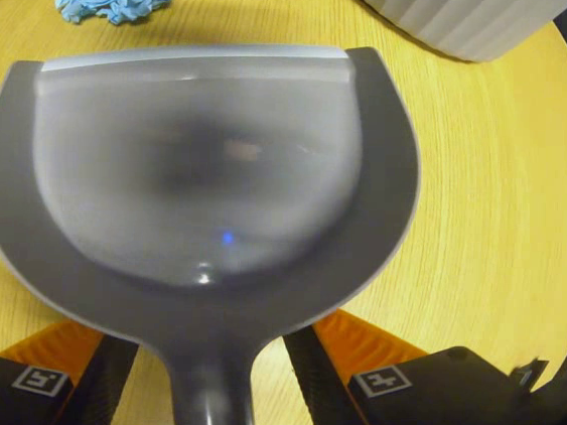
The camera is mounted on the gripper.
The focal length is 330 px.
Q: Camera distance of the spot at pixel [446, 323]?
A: 18.1 cm
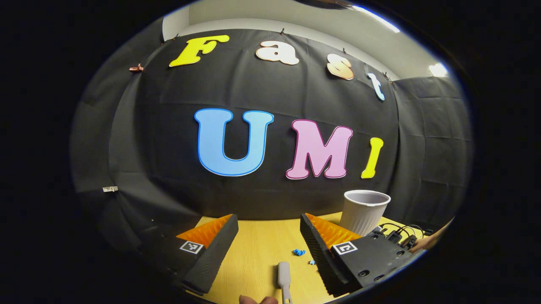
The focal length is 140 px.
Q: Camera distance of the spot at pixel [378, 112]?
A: 58.7 cm
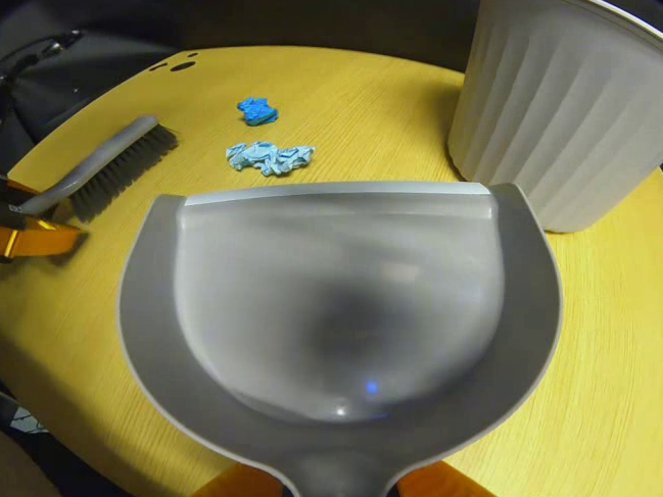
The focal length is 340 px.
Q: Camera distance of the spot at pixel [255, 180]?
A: 30.1 cm
